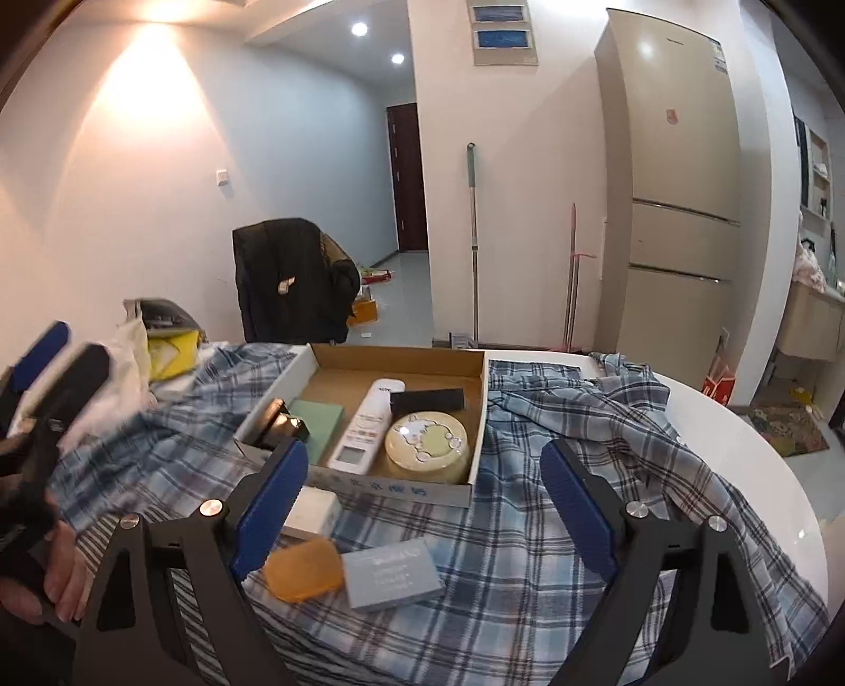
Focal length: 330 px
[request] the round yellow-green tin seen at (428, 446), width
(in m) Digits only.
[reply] 0.071
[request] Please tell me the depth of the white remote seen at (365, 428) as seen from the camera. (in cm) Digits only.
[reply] 32.4
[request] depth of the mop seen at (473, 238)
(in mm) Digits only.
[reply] 1609
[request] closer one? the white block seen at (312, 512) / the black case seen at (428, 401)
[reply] white block
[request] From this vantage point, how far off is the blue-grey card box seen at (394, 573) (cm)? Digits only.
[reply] 18.6
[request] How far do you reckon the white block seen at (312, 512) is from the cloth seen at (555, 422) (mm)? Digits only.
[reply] 259
